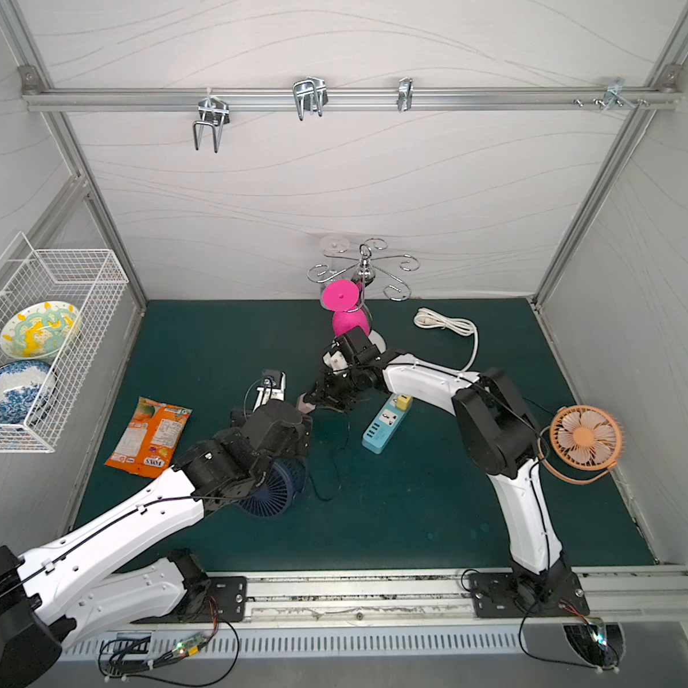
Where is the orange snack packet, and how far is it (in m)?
(152, 433), 0.935 m
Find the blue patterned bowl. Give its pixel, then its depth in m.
(12, 392), 0.642 m
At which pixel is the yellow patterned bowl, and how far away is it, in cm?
(38, 331), 71.6 cm
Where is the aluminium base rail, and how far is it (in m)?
(276, 597), 0.764 m
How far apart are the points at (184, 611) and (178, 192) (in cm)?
86.2
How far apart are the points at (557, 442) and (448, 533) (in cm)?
31.6
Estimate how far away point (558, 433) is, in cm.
91.7
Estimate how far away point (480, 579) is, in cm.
76.9
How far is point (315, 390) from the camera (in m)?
0.923
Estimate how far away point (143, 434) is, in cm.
93.6
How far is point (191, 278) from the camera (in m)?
1.215
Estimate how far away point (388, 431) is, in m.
0.937
